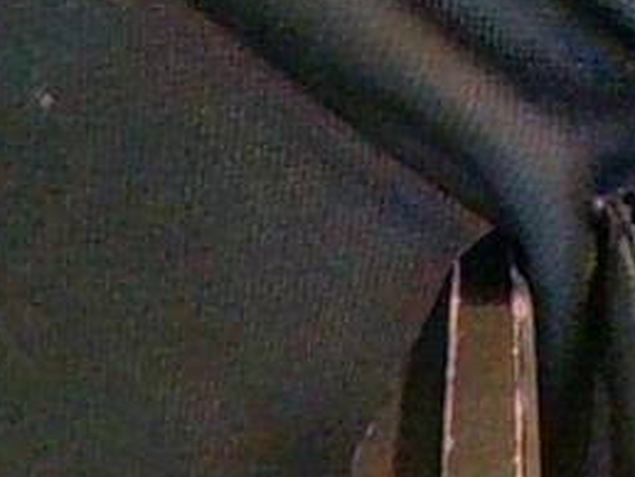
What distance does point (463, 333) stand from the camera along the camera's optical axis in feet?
0.27

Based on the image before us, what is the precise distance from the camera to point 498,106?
0.09 meters

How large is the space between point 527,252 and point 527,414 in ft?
0.07

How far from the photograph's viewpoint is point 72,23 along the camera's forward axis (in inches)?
3.95

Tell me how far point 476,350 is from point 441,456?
10 mm

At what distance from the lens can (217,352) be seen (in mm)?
119

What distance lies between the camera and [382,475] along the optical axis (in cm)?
7.5

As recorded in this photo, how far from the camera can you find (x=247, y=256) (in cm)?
11.0

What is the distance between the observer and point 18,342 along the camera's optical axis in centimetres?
12.7

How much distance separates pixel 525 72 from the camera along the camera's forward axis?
0.09 meters

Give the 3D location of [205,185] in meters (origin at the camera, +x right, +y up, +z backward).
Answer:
(-0.011, 0.006, -0.107)

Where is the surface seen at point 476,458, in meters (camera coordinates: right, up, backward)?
(0.011, -0.015, -0.071)

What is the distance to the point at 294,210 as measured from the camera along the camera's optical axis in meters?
0.11

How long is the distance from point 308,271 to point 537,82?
33 millimetres

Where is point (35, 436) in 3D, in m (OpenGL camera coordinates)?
(-0.034, -0.024, -0.135)
